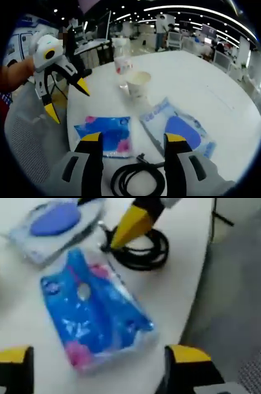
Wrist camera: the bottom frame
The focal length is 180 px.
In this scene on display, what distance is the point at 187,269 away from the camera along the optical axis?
29.0 centimetres

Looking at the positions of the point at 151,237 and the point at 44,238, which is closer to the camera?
the point at 44,238

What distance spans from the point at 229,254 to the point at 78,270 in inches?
10.25

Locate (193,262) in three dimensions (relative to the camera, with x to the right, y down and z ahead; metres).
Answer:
(0.115, -0.056, 0.303)

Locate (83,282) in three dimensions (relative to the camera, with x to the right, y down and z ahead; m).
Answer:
(-0.054, -0.015, 0.198)

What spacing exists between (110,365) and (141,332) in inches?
1.93

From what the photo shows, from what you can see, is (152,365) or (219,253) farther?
(219,253)

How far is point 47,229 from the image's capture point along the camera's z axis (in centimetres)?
25.3

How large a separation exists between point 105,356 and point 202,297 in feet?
0.616

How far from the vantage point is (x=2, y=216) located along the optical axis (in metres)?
0.263

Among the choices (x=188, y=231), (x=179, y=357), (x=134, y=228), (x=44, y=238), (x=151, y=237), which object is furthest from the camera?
(x=188, y=231)

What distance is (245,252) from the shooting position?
0.804 ft

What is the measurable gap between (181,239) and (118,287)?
0.604ft

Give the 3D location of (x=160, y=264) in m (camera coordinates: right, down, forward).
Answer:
(0.048, -0.047, 0.272)

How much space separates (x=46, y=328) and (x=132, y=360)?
0.106 m

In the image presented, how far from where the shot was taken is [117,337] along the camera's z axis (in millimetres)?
171

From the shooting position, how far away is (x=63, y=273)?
20.5 centimetres

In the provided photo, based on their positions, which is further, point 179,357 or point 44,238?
point 44,238

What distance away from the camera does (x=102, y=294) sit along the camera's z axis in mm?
193

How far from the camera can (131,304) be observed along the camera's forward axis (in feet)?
0.701

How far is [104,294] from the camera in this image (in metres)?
0.197

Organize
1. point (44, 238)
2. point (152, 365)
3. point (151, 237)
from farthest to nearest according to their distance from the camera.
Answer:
point (151, 237) → point (44, 238) → point (152, 365)

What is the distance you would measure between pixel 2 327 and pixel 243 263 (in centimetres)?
35.0
